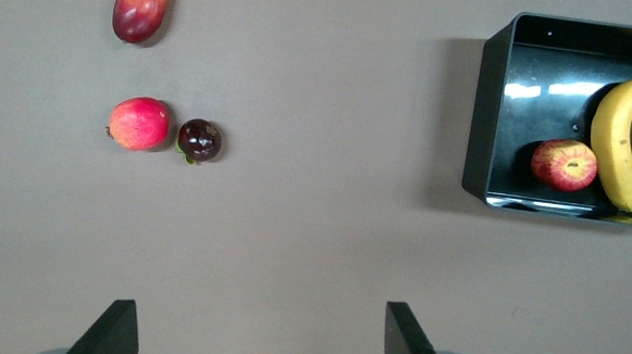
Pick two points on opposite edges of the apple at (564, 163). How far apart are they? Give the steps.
Actual size ≈ 6.9 cm
Edge pixels: (564, 139), (564, 191)
Apparent size = 191 − 139 = 52 px
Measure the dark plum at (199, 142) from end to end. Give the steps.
Actual size ≈ 6.0 cm
Edge pixels: (199, 118), (199, 162)
Apparent size = 162 − 118 = 44 px
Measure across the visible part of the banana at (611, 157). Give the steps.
Actual size ≈ 15.2 cm
Edge pixels: (611, 90), (611, 200)
Apparent size = 200 − 90 = 110 px
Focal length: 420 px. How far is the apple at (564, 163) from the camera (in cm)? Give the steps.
Depth = focal length × actual size ÷ apparent size = 420 × 6.9 ÷ 52 = 55.7 cm
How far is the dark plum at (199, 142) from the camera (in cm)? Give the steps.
Depth = focal length × actual size ÷ apparent size = 420 × 6.0 ÷ 44 = 57.3 cm
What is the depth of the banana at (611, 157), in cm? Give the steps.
Depth = focal length × actual size ÷ apparent size = 420 × 15.2 ÷ 110 = 58.0 cm
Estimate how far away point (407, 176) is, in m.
0.623
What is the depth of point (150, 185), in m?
0.638
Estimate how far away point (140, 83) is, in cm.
62.6
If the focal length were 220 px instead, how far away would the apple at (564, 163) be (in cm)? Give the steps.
Depth = focal length × actual size ÷ apparent size = 220 × 6.9 ÷ 52 = 29.2 cm
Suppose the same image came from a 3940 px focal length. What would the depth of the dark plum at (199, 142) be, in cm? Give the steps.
Depth = focal length × actual size ÷ apparent size = 3940 × 6.0 ÷ 44 = 537.3 cm
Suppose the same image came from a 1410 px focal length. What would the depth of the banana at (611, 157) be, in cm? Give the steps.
Depth = focal length × actual size ÷ apparent size = 1410 × 15.2 ÷ 110 = 194.8 cm
